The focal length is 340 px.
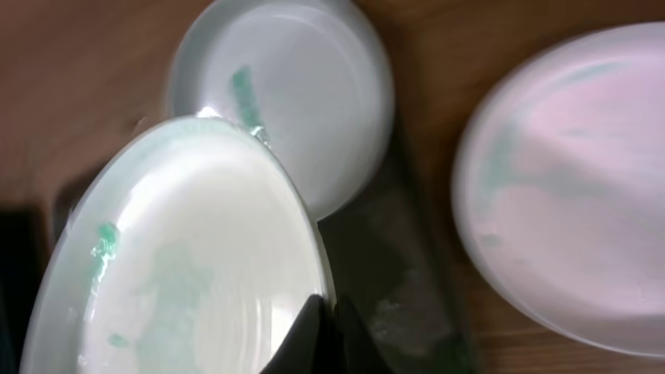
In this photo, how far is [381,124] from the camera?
0.26 m

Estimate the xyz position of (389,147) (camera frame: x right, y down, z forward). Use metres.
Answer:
(0.046, -0.030, 0.259)

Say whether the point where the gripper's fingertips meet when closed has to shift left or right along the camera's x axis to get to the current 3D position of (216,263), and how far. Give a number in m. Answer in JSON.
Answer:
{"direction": "left", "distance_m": 0.051}

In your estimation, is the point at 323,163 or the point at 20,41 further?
the point at 20,41

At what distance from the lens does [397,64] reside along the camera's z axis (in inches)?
10.19

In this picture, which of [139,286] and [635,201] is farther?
[635,201]

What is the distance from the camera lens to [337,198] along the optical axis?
27.0cm

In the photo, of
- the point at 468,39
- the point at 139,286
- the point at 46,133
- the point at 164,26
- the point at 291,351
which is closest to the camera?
the point at 291,351

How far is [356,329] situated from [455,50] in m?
0.23

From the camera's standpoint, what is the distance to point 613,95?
206 mm

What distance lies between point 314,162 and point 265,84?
87 millimetres

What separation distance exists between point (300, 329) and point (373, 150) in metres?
0.20

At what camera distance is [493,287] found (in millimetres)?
229

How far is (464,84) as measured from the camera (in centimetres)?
24.1

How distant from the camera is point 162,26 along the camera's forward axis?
0.35 m

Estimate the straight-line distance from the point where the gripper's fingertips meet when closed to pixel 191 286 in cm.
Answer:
9.2

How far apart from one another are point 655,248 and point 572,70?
0.12m

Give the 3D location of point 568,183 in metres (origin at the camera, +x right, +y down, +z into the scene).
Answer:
(0.152, -0.001, 0.213)

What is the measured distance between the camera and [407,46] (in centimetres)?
25.7

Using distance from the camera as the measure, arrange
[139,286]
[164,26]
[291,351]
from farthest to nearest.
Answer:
[164,26] → [139,286] → [291,351]

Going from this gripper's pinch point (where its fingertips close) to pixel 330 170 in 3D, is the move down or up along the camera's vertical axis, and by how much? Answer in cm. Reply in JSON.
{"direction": "up", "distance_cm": 4.7}

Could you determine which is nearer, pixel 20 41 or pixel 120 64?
pixel 120 64

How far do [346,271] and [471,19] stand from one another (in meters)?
0.21

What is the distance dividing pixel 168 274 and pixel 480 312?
0.657 ft

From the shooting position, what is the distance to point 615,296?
20.3 cm

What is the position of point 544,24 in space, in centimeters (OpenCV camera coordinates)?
(14.6, -10.9, 22.5)

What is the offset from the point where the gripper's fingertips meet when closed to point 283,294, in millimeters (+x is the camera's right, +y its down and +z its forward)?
(-18, 7, 34)
